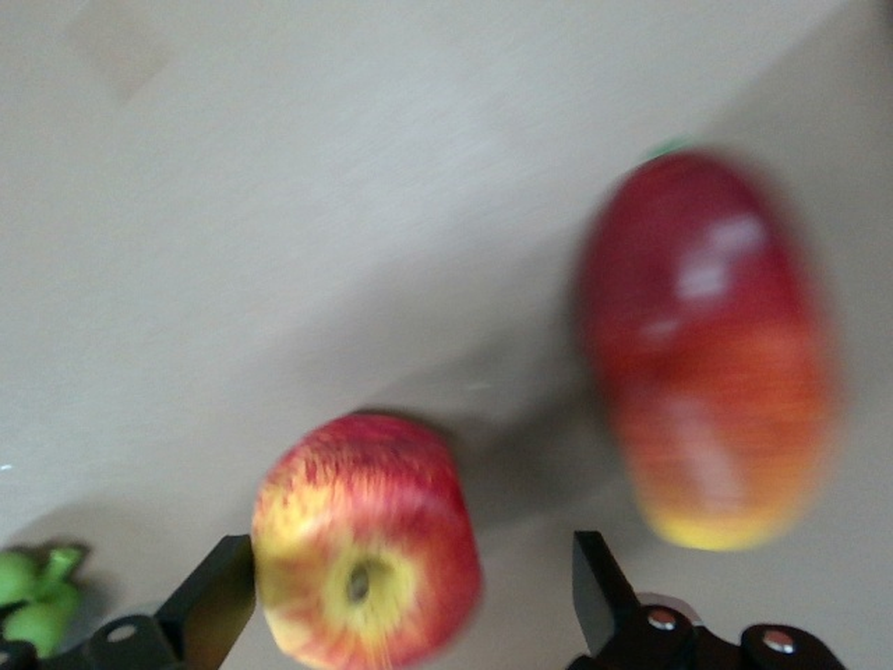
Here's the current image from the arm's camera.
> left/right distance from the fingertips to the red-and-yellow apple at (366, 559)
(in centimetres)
It comes to 1.3 centimetres left.
